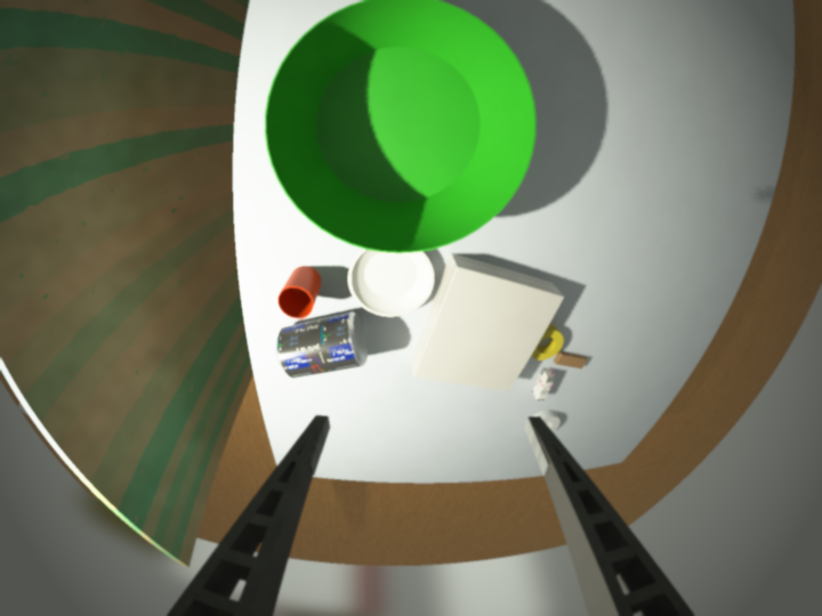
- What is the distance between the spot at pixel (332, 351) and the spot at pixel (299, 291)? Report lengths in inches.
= 3.8
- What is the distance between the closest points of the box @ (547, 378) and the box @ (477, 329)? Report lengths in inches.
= 2.8
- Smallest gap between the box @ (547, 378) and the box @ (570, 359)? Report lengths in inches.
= 0.6
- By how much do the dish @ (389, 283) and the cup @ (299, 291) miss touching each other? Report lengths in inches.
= 1.5
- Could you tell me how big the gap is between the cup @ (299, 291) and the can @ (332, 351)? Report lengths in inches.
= 0.9
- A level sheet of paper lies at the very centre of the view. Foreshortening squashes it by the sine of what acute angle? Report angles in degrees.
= 58
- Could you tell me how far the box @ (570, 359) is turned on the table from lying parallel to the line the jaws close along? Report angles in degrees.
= 17
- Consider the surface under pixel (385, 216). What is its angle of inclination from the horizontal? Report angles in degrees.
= 69
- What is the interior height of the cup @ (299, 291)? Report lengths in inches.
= 2.1
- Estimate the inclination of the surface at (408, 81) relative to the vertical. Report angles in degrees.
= 90
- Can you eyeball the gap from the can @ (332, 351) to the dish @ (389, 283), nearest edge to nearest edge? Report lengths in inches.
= 0.6
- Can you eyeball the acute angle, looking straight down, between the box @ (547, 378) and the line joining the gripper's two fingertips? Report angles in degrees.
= 85
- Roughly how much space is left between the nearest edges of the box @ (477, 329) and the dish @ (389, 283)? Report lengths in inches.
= 0.5
